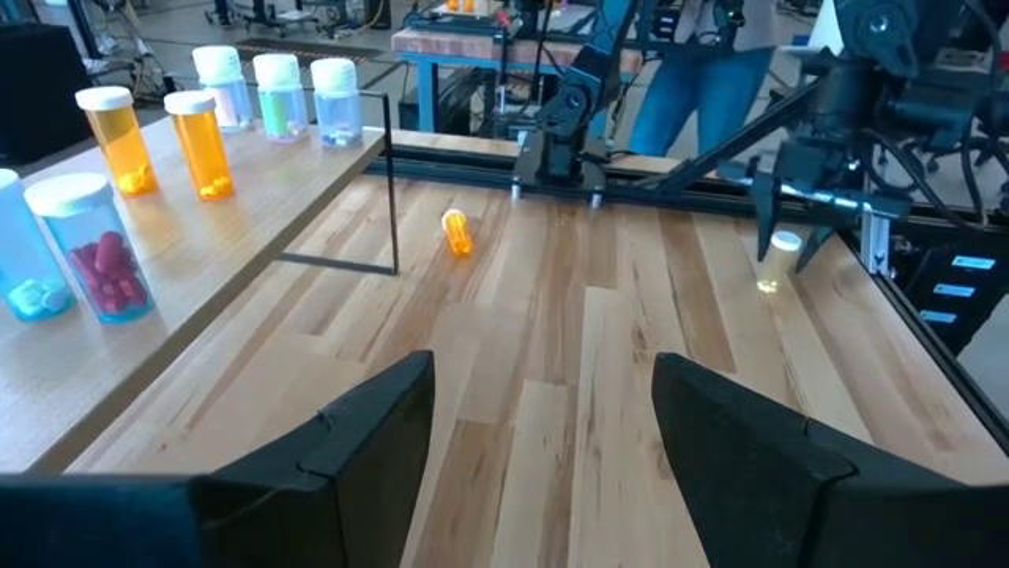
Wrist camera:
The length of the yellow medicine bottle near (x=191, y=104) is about 66 mm.
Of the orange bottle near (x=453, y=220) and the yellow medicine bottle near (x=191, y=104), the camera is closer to the yellow medicine bottle.
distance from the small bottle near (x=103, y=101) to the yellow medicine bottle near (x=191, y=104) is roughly 51 mm
